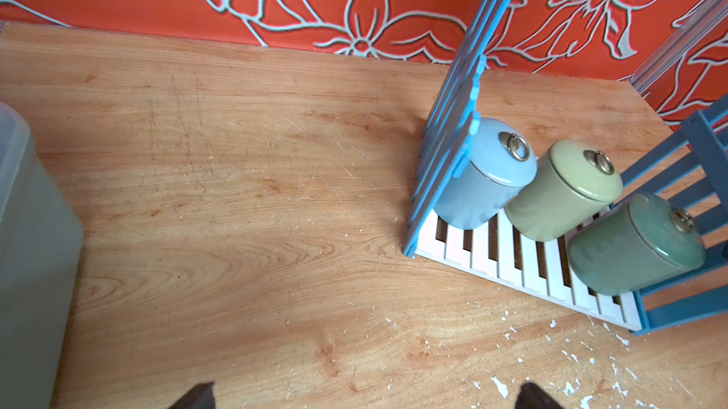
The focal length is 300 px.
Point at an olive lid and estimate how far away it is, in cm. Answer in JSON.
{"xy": [583, 165], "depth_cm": 31.1}
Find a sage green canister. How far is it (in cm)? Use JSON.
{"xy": [640, 246], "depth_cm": 29.6}
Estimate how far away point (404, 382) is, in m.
0.27
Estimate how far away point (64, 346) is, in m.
0.23
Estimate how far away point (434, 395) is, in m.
0.27
